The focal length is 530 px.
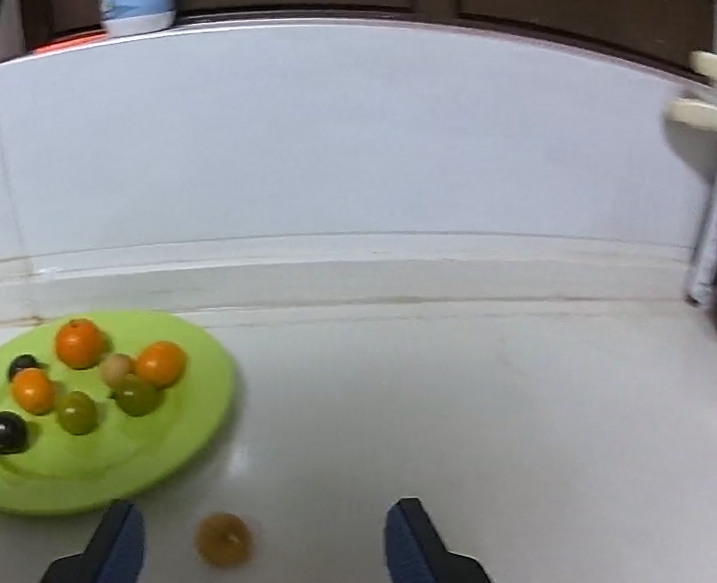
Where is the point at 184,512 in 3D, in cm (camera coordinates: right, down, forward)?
(-9.6, 12.3, 26.6)

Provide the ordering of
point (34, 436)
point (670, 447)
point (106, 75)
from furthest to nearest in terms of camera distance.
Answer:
point (106, 75) → point (670, 447) → point (34, 436)

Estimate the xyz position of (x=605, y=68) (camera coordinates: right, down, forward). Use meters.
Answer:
(0.240, -0.215, 0.432)

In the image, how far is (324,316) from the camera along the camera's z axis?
46.4 centimetres

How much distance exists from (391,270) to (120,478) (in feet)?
0.973

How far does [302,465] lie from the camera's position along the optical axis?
1.006 ft

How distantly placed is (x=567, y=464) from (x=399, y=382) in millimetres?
138

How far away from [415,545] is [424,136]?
39.5 cm

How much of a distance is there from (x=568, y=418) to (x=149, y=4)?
45.2 centimetres

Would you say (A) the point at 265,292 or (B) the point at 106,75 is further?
(A) the point at 265,292

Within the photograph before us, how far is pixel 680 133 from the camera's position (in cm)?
47.2

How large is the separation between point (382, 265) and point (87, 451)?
29.3 cm

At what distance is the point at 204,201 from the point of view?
434mm

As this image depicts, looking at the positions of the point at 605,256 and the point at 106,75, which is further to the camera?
the point at 605,256

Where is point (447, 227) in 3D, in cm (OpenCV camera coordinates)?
(8.4, -6.0, 48.5)

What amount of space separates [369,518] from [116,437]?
0.170 metres

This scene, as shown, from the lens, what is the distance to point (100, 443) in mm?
299

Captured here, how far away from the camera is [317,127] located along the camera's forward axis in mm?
423

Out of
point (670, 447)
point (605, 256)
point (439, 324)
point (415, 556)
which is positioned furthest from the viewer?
point (605, 256)

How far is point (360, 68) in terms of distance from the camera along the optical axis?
1.326 ft

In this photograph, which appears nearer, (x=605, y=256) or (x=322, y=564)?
(x=322, y=564)

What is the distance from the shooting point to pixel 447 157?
453 millimetres

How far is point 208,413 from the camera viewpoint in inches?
12.44
